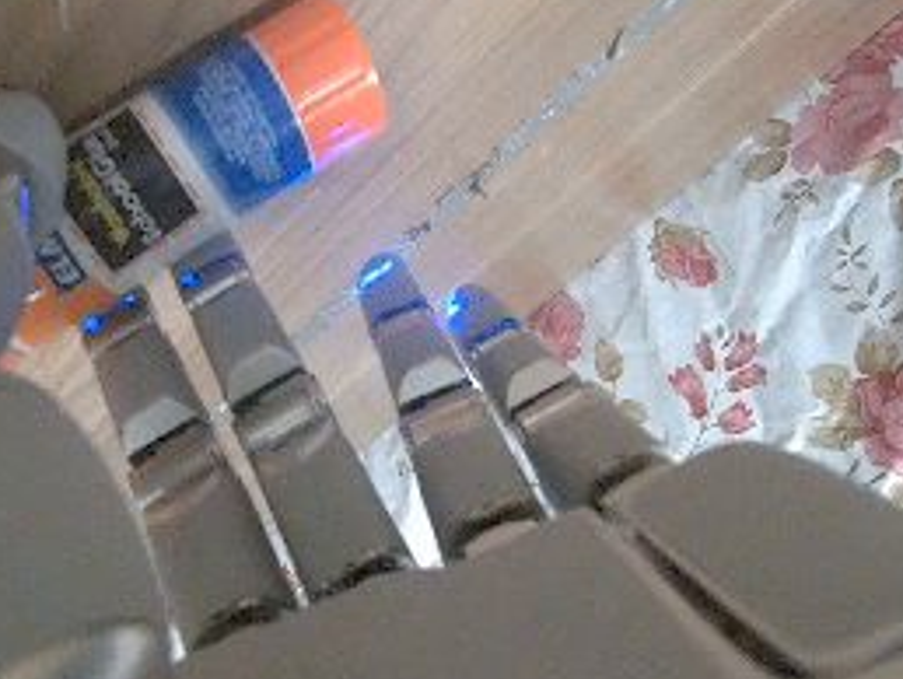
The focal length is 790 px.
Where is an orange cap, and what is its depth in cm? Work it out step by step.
Pixel: (313, 47)
Edge pixels: (289, 92), (367, 54)
Apparent span = sqrt((367 - 289)^2 + (92 - 54)^2) = 87 px
Actual span ≈ 1.5 cm
Distance from the camera = focal length * actual span / apparent span = 790 * 1.5 / 87 = 13.6 cm
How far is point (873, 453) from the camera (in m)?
0.426
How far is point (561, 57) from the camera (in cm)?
23.6
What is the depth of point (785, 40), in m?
0.351
